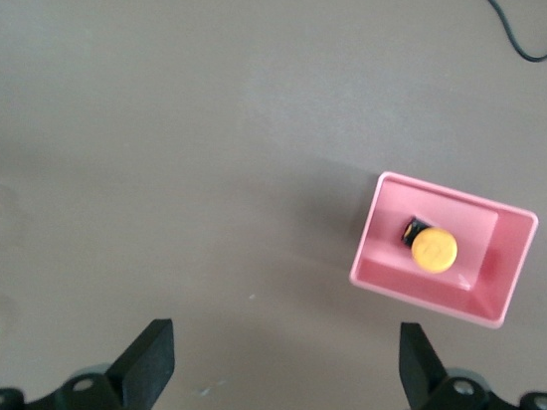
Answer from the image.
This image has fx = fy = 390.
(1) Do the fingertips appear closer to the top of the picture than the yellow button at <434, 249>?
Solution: No
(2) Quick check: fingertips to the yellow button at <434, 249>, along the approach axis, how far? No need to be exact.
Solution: 17 centimetres
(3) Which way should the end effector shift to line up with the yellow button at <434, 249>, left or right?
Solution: Right
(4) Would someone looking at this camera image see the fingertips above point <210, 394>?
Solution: Yes
